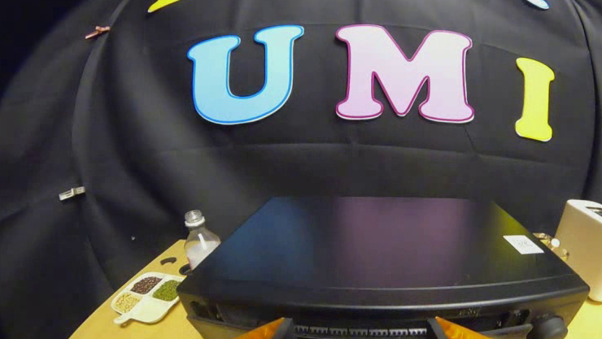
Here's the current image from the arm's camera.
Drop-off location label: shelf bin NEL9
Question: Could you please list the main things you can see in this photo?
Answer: Black boxy appliance, bottle, divided dish, cut-out letters, black curtain, gripper tips

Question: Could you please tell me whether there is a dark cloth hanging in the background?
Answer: Yes, there is.

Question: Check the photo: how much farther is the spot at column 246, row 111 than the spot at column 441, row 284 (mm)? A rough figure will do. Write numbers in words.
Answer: Five hundred forty-eight millimetres

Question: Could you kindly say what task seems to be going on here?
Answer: The gripper seems to be reaching towards the front of a black boxy appliance, though the exact aim is unclear.

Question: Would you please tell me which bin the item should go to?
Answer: Shelf bin NEL9

